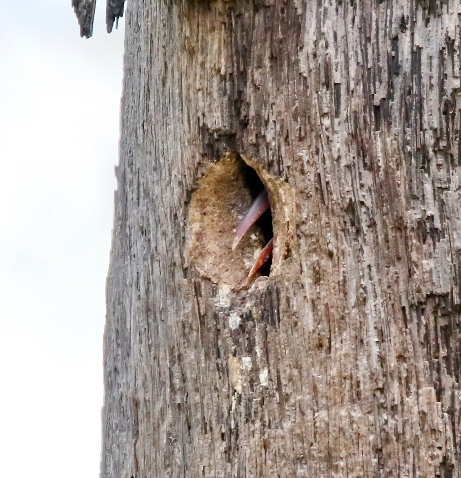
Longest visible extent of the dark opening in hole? 9.0 centimeters
